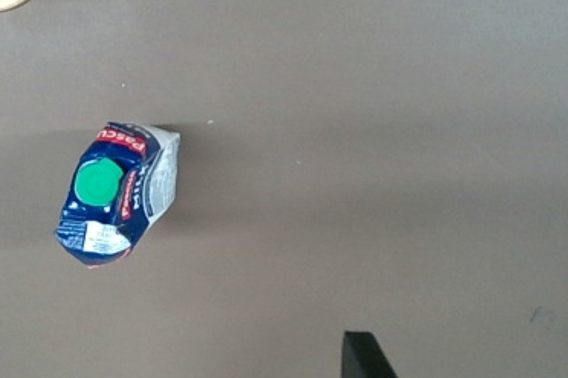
The green cap — depth (inches)?
Answer:
About 16.7 inches
Measured side to side, is the green cap larger than 0.6 inches? Write 1 for yes and 0 for no.
Answer:
1
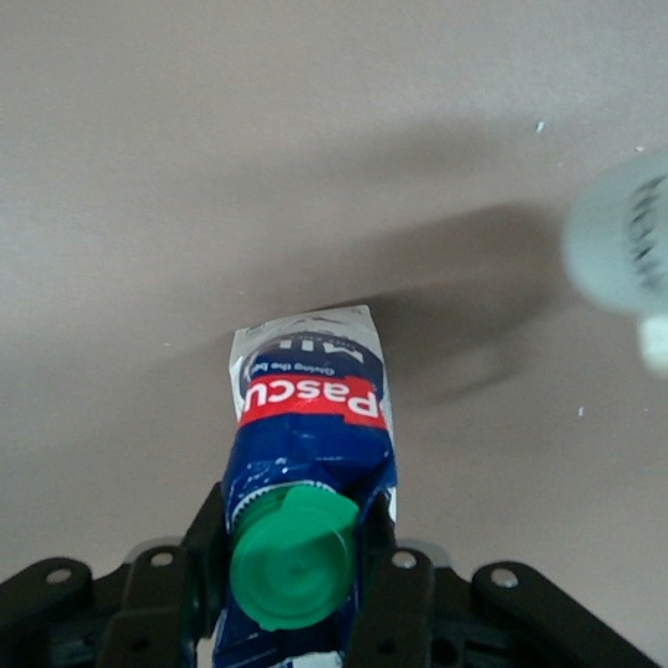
The green cap — depth (inches)?
Answer:
About 5.0 inches
